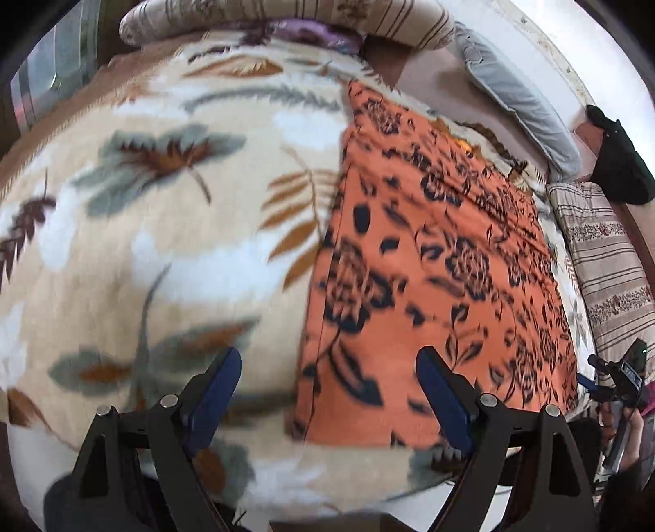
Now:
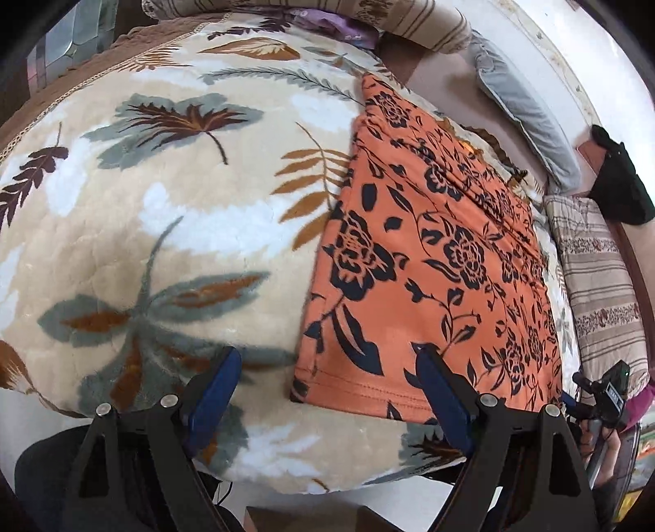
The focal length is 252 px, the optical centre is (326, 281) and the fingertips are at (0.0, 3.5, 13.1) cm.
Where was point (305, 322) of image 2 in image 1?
[300, 364]
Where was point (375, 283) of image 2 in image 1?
[372, 313]
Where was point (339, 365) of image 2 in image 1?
[338, 403]
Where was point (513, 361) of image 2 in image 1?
[524, 369]
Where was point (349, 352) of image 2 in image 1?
[348, 389]
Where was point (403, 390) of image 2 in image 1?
[407, 419]
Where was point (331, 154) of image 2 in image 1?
[319, 176]
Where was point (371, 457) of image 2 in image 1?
[379, 482]
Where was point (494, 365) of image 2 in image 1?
[503, 378]
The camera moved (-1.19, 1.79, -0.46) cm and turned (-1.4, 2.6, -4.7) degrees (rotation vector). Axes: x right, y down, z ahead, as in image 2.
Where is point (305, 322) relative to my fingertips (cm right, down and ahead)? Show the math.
Same point in image 1: (300, 364)
Lens distortion: too large to triangulate
Estimated depth ≈ 14.0 cm
Right of the camera = (x − centre x) × depth ÷ focal length = (305 − 326) × 14.0 ÷ 252 = -1.2 cm
Down from the camera = (y − centre y) × depth ÷ focal length = (322 − 281) × 14.0 ÷ 252 = 2.3 cm
Offset = (right, down, depth) − fingertips = (-1.2, 2.3, 14.0) − (0.0, 3.5, 13.1) = (-1.2, -1.2, 0.9) cm
Would closing now pinch that exact spot? maybe
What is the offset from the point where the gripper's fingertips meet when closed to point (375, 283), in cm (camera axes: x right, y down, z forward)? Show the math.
Same point in image 1: (372, 313)
Lens distortion: small
Without the rotation = (372, 313) rotated by (1.4, -2.6, 4.7) degrees = (358, 310)
Parallax in y = 310 − 283 = 27 px
Pixels from centre = 310 − 281 = 29 px
Depth = (focal length × move down − pixels from centre × move ahead) ÷ parallax = (252 × 1.79 − 29 × (-0.46)) ÷ 27 = (451.08 − (-13.34)) ÷ 27 = 464.42 ÷ 27 = 17.2 cm
Right of the camera = (x − centre x) × depth ÷ focal length = (375 − 326) × 17.2 ÷ 252 = 3.3 cm
Down from the camera = (y − centre y) × depth ÷ focal length = (283 − 281) × 17.2 ÷ 252 = 0.1 cm
Offset = (right, down, depth) − fingertips = (3.3, 0.1, 17.2) − (0.0, 3.5, 13.1) = (3.3, -3.4, 4.1) cm
Would closing now pinch that exact spot? no
